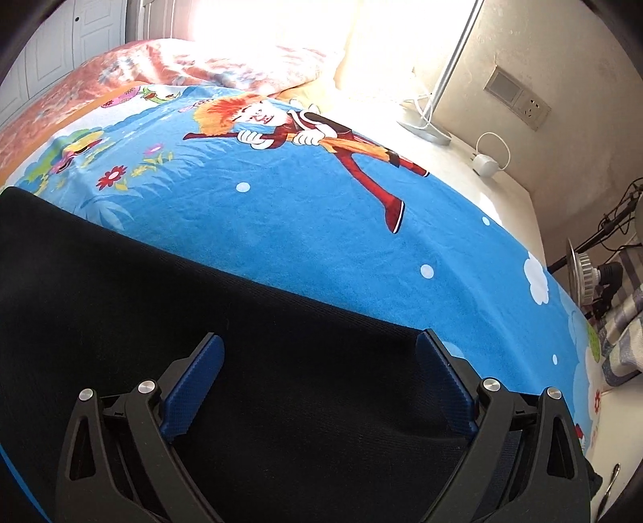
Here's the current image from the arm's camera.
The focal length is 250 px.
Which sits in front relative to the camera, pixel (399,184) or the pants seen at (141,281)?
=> the pants seen at (141,281)
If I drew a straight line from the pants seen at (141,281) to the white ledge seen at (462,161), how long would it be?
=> 22.0 inches
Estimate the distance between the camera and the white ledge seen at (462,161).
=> 16.9 inches
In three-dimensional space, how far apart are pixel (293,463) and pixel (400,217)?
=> 8.1 inches
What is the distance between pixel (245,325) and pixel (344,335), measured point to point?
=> 2.0 inches
